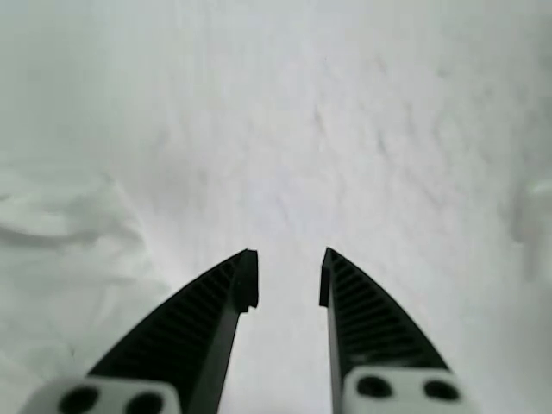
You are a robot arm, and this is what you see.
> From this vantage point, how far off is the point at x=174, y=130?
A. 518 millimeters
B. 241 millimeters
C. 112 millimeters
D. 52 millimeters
B. 241 millimeters
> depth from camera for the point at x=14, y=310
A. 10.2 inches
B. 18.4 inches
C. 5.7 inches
A. 10.2 inches
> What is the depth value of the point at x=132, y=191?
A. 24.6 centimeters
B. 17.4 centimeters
A. 24.6 centimeters
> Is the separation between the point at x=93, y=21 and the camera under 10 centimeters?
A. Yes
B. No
B. No
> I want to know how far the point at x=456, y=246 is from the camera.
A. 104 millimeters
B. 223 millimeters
B. 223 millimeters
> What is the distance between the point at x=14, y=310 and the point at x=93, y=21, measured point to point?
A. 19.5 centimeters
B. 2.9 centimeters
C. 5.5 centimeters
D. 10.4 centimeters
A. 19.5 centimeters
